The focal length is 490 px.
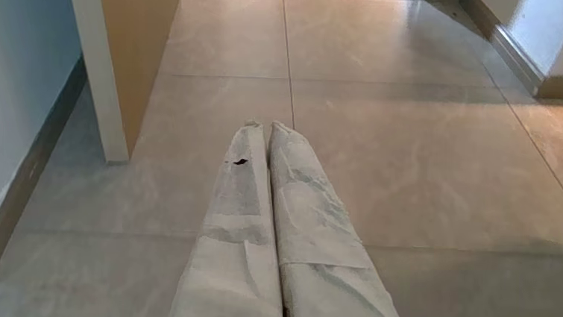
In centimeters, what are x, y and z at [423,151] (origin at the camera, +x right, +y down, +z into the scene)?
(34.5, -1.7, 125.4)

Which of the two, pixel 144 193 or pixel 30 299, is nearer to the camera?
pixel 30 299

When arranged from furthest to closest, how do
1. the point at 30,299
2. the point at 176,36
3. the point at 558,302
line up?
the point at 176,36 > the point at 558,302 > the point at 30,299

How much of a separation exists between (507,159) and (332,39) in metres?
0.679

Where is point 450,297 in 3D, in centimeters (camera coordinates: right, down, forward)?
(30.6, 25.6, 93.5)

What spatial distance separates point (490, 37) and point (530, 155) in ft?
2.007

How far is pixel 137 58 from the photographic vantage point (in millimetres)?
1148

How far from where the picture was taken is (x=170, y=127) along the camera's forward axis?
4.060 feet

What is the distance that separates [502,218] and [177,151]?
74.0 cm

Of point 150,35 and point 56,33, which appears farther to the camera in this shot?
point 150,35

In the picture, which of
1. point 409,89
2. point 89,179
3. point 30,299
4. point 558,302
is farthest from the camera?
point 409,89

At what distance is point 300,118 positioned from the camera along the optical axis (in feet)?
4.293

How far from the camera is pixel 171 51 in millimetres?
1522

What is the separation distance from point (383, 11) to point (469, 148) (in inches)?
30.84

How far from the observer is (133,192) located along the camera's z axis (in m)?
1.050

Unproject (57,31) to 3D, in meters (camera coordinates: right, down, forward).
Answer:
(-0.562, -0.317, 1.155)

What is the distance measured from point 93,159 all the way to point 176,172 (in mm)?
207

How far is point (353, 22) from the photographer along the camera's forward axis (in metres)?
1.775

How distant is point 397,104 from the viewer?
1401mm

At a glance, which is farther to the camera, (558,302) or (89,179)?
(89,179)

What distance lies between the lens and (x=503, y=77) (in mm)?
1558

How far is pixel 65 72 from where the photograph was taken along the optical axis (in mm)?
1227

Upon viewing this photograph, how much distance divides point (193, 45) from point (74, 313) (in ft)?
3.250
